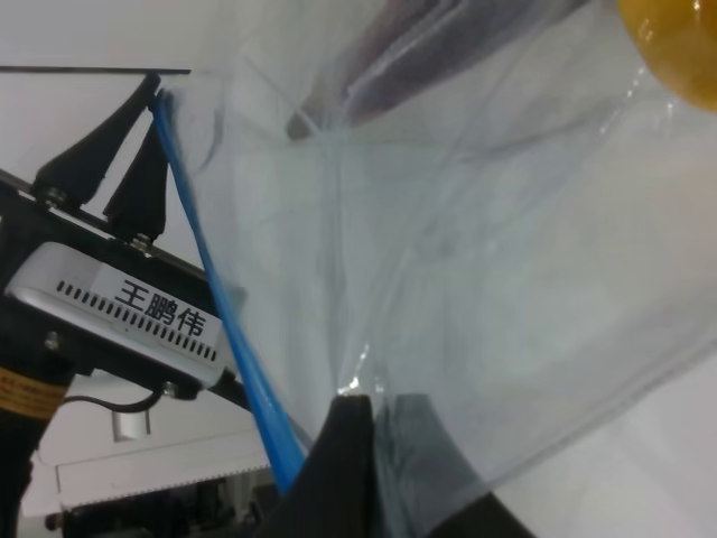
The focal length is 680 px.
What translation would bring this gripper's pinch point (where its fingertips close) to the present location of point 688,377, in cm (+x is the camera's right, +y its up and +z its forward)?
(11.0, -0.7, 11.6)

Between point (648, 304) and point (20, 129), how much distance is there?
746 millimetres

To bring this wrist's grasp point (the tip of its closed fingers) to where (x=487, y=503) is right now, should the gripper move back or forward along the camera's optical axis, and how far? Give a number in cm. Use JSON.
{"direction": "back", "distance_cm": 3.7}

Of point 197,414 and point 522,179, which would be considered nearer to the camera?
point 522,179

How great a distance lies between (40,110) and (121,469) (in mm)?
954

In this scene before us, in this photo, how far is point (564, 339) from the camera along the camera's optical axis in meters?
0.279

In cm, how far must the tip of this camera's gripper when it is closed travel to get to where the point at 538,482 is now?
22.0

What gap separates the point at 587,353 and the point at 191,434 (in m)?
1.370

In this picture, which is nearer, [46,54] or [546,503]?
[546,503]

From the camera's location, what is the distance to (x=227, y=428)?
1537 mm

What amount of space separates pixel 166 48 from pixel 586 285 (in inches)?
25.90

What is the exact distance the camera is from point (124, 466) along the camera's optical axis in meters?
1.499

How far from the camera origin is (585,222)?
0.274 metres

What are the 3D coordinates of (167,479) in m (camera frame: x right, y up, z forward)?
(-0.433, -0.469, 1.541)

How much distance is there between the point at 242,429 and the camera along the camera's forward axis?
5.087ft

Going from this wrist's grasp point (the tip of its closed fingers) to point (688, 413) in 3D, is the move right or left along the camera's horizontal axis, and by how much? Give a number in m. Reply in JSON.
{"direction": "right", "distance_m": 0.110}

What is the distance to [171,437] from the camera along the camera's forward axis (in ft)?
4.946

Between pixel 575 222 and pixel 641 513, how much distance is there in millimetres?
114

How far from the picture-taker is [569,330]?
277 millimetres

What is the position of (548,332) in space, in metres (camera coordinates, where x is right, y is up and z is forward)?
(0.078, -0.026, 0.285)

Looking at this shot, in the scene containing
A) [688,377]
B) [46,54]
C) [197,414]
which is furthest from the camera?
[197,414]

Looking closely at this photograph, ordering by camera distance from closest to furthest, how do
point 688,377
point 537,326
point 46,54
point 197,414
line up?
point 688,377, point 537,326, point 46,54, point 197,414

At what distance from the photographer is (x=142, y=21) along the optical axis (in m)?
0.762

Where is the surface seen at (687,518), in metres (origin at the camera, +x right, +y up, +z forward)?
(0.114, -0.087, 0.240)

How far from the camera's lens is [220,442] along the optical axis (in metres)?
1.545

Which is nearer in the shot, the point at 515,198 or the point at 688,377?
the point at 688,377

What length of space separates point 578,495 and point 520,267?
0.100m
